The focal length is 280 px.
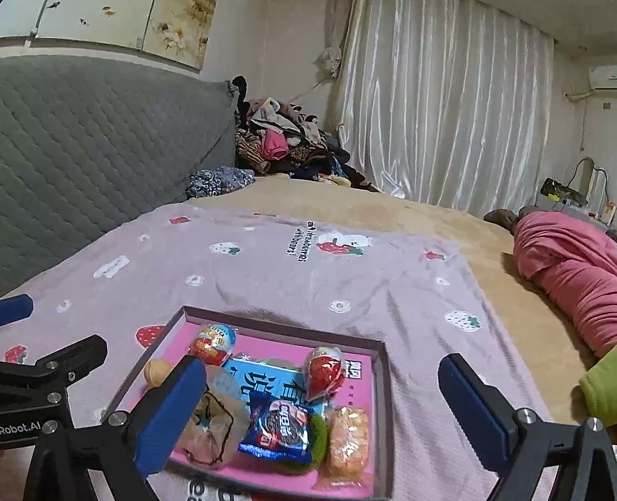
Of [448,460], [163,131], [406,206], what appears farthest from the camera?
[406,206]

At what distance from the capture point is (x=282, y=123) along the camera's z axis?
180.2cm

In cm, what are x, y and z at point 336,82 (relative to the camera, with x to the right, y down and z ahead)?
(23.5, -156.0, 227.4)

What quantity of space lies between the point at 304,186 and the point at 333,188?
0.160 metres

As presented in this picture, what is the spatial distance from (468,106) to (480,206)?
3.290 feet

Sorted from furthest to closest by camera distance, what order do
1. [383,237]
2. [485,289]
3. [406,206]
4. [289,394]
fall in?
[406,206], [383,237], [485,289], [289,394]

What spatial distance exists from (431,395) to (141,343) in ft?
1.372

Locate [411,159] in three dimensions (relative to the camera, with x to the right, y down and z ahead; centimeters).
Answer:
(90.1, -82.2, 231.1)

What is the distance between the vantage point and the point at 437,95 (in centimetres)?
208.5

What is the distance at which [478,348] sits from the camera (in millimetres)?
397

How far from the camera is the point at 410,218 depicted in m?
1.127

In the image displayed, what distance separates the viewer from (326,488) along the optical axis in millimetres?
199

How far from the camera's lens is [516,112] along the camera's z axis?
6.555 ft

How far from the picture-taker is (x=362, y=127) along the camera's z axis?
7.416ft

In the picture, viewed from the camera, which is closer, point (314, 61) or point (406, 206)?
point (406, 206)

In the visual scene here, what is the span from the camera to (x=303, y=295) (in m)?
0.499

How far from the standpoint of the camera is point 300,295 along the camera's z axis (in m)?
0.498

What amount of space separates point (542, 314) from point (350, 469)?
2.082ft

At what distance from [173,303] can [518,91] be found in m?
3.209

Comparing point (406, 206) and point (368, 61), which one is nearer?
point (406, 206)

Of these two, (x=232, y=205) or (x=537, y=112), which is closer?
(x=232, y=205)

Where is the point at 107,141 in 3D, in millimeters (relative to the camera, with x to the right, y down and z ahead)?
(-643, -362, 686)

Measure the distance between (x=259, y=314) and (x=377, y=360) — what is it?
19.4 centimetres
